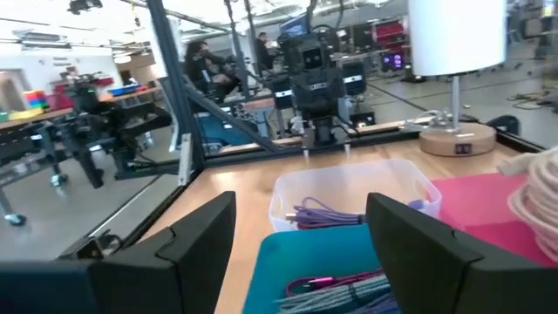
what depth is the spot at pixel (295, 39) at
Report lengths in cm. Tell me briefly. The z-distance from the camera to the spot at pixel (295, 39) is 60 cm.
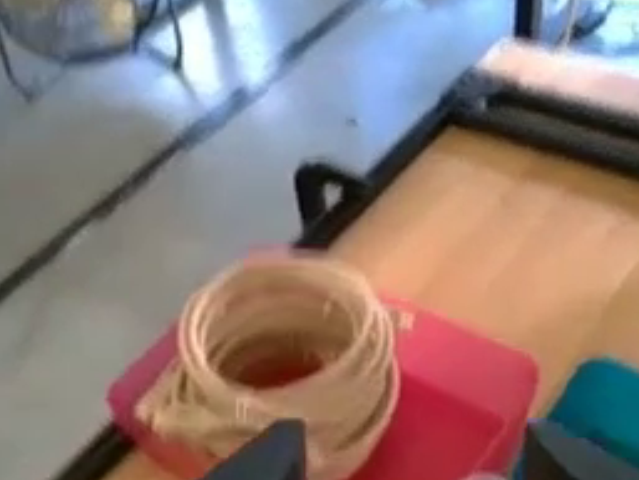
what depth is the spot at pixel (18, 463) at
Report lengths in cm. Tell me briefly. The z-distance from the camera to the spot at pixel (18, 463) is 163 cm.
